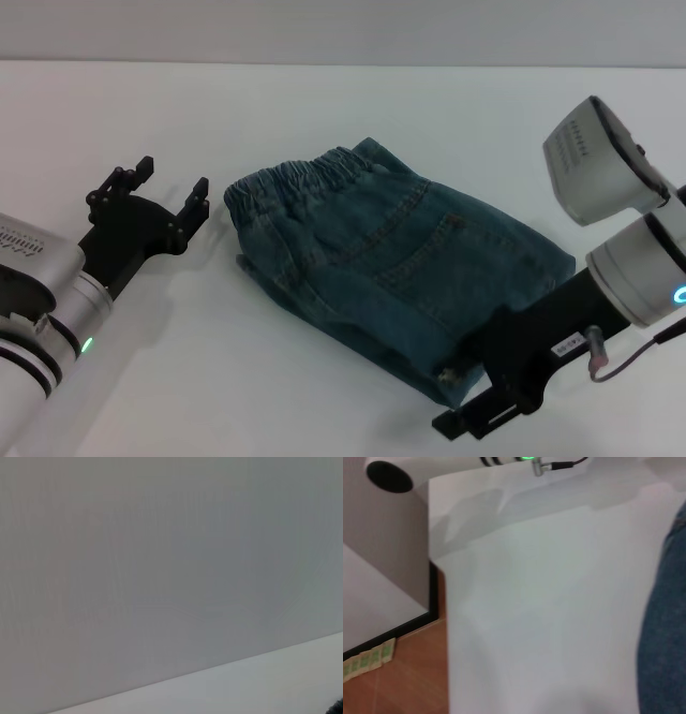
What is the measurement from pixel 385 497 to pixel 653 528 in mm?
1275

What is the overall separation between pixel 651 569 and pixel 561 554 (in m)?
0.090

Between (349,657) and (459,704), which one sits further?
(349,657)

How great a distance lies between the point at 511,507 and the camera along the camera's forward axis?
41.8 centimetres

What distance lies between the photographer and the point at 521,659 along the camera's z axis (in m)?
0.286

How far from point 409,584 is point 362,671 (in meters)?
0.423

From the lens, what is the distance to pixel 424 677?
4.009 feet

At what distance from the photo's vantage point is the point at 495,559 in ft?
1.227

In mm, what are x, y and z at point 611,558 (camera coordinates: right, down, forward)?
(87, -26, 306)

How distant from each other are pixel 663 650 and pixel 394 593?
115.4cm

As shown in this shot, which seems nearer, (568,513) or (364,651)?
(568,513)

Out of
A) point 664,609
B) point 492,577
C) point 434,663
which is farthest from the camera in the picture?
point 434,663

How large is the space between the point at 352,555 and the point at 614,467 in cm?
92.6

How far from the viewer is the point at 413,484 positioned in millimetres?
334

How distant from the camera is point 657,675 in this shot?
0.231 metres

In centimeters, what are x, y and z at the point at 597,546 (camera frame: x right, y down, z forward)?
(7.9, -3.9, 32.1)

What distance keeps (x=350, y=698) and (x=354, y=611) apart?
38.1 centimetres

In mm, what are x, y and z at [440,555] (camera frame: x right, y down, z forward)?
(-101, -41, 426)

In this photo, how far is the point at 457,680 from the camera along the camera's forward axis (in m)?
0.304

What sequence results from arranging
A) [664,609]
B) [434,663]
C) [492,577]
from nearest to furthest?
1. [664,609]
2. [492,577]
3. [434,663]

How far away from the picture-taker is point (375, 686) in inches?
51.38

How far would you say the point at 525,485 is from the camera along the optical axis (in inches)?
16.98

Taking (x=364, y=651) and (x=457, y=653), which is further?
(x=364, y=651)
